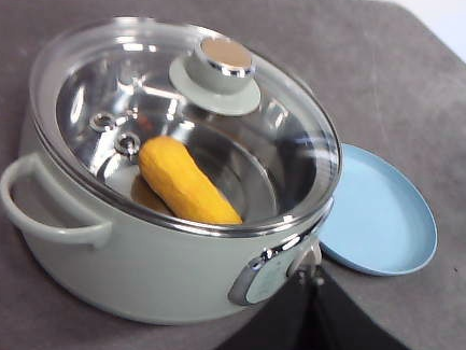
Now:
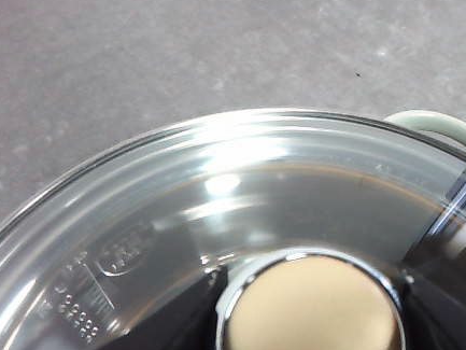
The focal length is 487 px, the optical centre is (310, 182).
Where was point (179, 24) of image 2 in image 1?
[158, 18]
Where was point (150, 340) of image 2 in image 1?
on the gripper
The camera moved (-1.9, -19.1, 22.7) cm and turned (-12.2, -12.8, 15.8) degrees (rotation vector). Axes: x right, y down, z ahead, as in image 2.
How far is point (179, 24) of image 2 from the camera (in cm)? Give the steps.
Same point in image 1: (158, 18)
Lens distortion: small
With the camera's turn undone = (158, 18) rotated by (12.2, 12.8, -15.8) degrees = (208, -58)
Shift in y = -58 - 24 = -82 px
Pixels from centre = -58 - 182 = -240 px
Depth = (focal length * move down - pixels from centre * move ahead) / shift = (487 * (-19.1) - (-240) * 22.7) / (-82) = (-9301.7 - (-5448)) / (-82) = -3853.7 / (-82) = 47.0 cm
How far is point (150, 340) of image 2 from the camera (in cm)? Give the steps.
Same point in image 1: it moves with the camera, so can't triangulate
Depth by eye ≈ 9.0 cm
